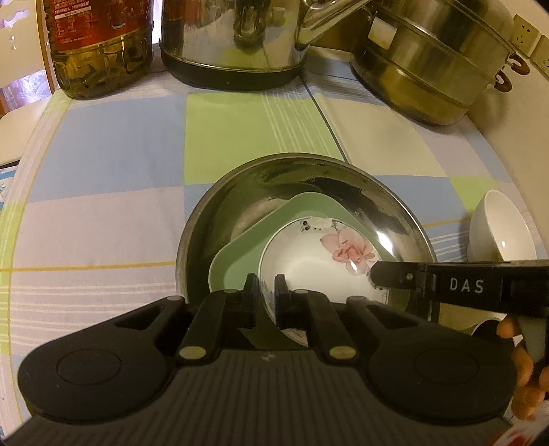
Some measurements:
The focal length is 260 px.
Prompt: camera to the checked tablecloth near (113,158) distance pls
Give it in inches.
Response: 8.7 in.

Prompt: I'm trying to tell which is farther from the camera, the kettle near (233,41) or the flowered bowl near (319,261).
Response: The kettle.

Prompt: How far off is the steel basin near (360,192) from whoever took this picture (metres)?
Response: 0.226 m.

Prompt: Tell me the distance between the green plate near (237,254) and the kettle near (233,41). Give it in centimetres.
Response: 24.8 cm.

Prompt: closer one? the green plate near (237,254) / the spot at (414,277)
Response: The spot at (414,277).

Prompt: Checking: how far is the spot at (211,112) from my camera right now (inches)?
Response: 11.0 in.

